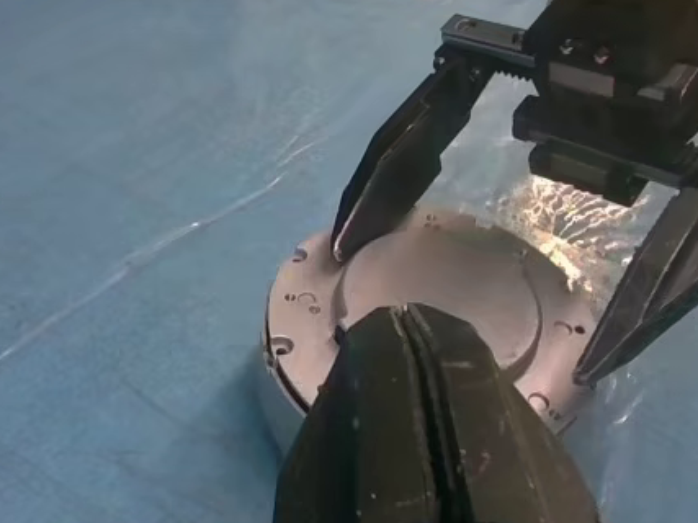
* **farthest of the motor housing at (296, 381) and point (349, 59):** Point (349, 59).
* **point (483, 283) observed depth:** 18.3 cm.
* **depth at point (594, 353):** 15.7 cm.
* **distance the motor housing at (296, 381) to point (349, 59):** 29.0 cm.
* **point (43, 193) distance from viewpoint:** 26.0 cm.
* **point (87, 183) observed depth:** 26.9 cm.
